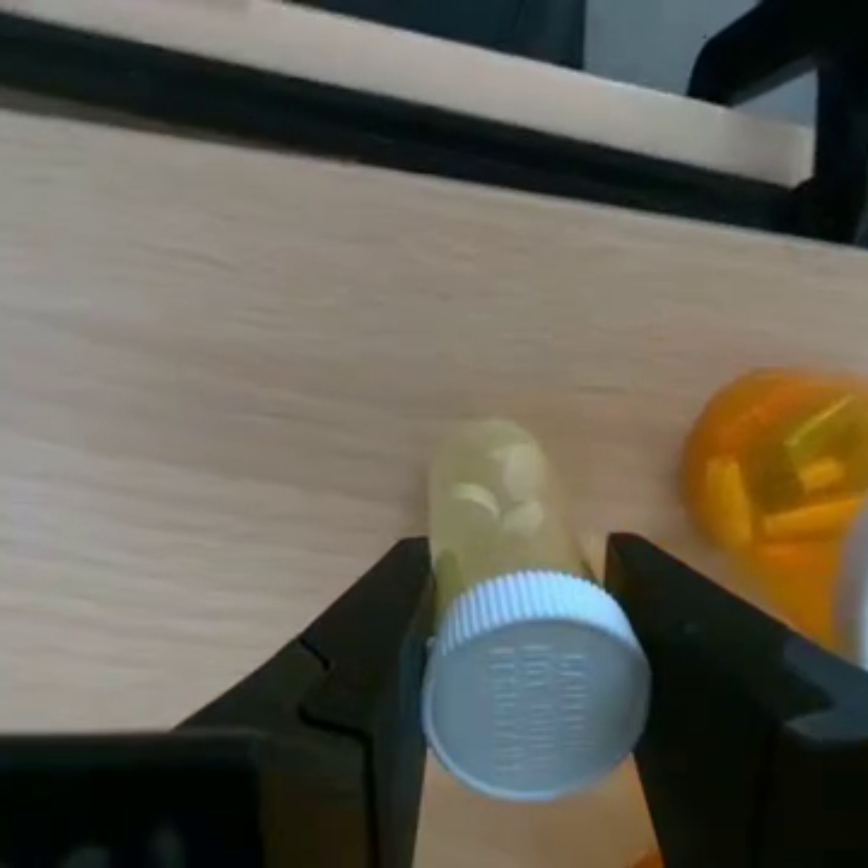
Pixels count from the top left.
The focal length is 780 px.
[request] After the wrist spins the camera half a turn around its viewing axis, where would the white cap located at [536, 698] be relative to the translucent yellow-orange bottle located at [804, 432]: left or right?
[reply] right
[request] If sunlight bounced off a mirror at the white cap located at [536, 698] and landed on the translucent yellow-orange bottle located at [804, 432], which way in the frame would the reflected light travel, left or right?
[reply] right
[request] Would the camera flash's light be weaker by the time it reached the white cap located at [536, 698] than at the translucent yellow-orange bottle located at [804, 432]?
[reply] no
